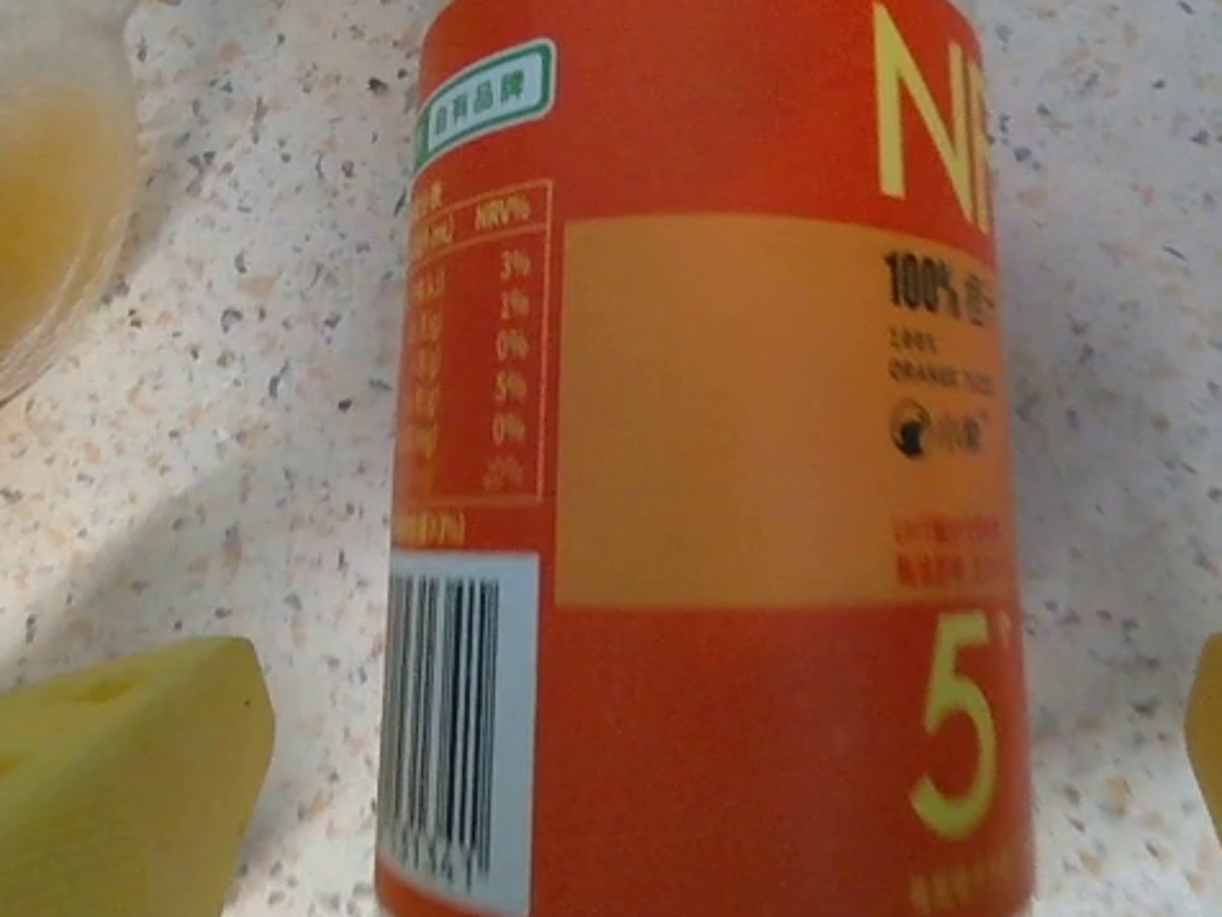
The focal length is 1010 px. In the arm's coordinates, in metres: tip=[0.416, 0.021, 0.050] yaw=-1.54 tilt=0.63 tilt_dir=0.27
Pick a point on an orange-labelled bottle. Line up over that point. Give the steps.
Orange-labelled bottle: pixel (707, 412)
Going straight down, the gripper lands at: (724, 689)
Gap right in the picture ≈ 0.004 m
Gap up in the picture ≈ 0.024 m
Picture right, in the arm's axes = (cos(yaw), sin(yaw)) = (cos(-1.54), sin(-1.54)) = (0.031, -1.000)
Picture up, in the arm's axes = (-sin(yaw), cos(yaw)) = (1.000, 0.031)
Move = gap right × picture right + gap up × picture up = 0.004 × (0.031, -1.000) + 0.024 × (1.000, 0.031) = (0.024, -0.003) m
New position = tip + move = (0.416, 0.021) + (0.024, -0.003) = (0.440, 0.018) m
Distance to move = √(0.024² + (-0.003)²) = 0.024 m
Lined up to begin with (within 0.02 m)? 0.024 ≥ 0.02, so no
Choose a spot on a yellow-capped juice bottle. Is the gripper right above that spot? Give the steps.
Yellow-capped juice bottle: pixel (1, 26)
Going straight down, the gripper lands at: (724, 689)
Gap right in the picture ≈ -0.087 m
Gap up in the picture ≈ 0.074 m
Picture right, in the arm's axes = (cos(yaw), sin(yaw)) = (cos(-1.54), sin(-1.54)) = (0.031, -1.000)
Picture up, in the arm's axes = (-sin(yaw), cos(yaw)) = (1.000, 0.031)
Move = gap right × picture right + gap up × picture up = -0.087 × (0.031, -1.000) + 0.074 × (1.000, 0.031) = (0.071, 0.089) m
New position = tip + move = (0.416, 0.021) + (0.071, 0.089) = (0.487, 0.110) m
Distance to move = √(0.071² + 0.089²) = 0.114 m
Lined up (within 0.02 m)? 0.114 ≥ 0.02, so no
